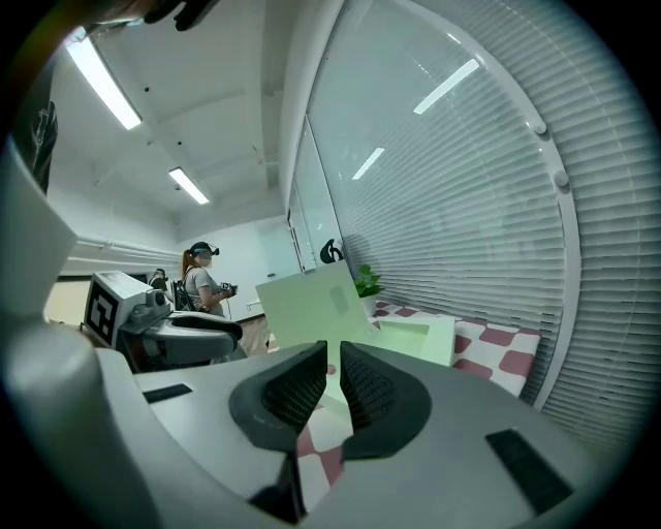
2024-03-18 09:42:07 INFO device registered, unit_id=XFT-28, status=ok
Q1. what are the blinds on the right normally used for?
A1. they're used to block light or give some privacy.

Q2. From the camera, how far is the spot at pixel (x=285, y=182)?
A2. approximately 108.7 inches

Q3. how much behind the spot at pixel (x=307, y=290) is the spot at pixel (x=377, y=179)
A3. approximately 9.6 inches

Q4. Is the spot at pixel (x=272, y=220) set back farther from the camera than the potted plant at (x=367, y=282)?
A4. yes

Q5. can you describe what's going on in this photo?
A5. a wide fisheye view looks past a gripper with two black jaws towards a pale green box on a red and white checked surface. there's a plant behind the box and a glass partition with blinds on the right. in the background on the left, someone in a grey top with a headset on their head is holding some gear in a white room with strip lights.

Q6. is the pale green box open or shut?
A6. open, with its lid up

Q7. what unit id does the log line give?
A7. XFT-28

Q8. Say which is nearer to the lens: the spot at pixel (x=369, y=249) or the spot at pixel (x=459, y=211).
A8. the spot at pixel (x=459, y=211)

